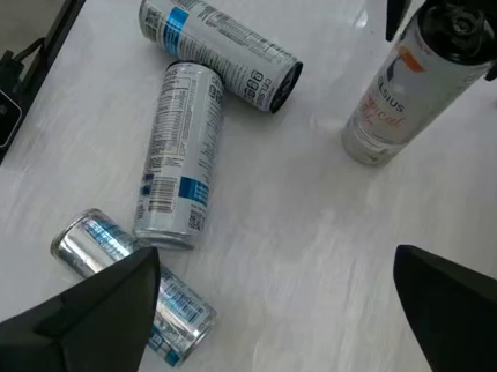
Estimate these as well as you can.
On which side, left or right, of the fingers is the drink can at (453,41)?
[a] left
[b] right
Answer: b
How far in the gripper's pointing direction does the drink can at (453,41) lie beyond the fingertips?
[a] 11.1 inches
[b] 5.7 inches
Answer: b
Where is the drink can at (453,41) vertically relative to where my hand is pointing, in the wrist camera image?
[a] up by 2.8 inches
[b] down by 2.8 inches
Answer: a
